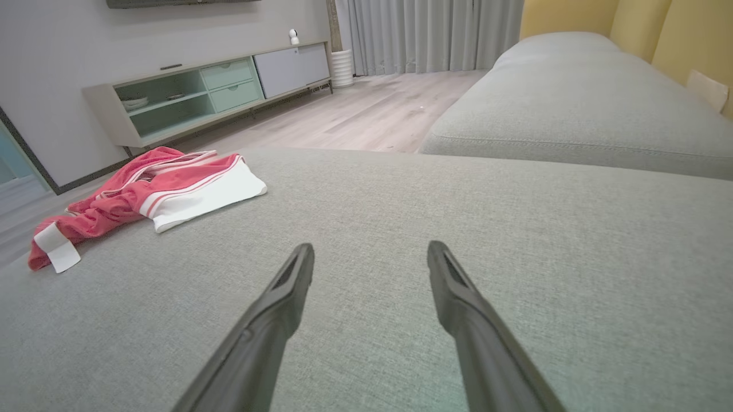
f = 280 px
(1) Need depth of the surface at (322, 18) from the camera. Report lengths in centimetres. Tell me briefly.
Solution: About 315 cm.
(2) What's the camera depth reading for the surface at (651, 191) (centimetres)? Tell me briefly.
Solution: 25 cm from the camera.
(3) What is the distance between the camera and the surface at (410, 54) (centimetres)? Tell me briefly.
Solution: Looks like 354 cm.
(4) How far from the camera would you say the surface at (261, 320) is (centimetres)? Tell me briefly.
Solution: 7 cm or so.
(5) How far does the surface at (651, 191) sit from the surface at (284, 129) (centimetres)? Tell me briefly.
Solution: About 216 cm apart.
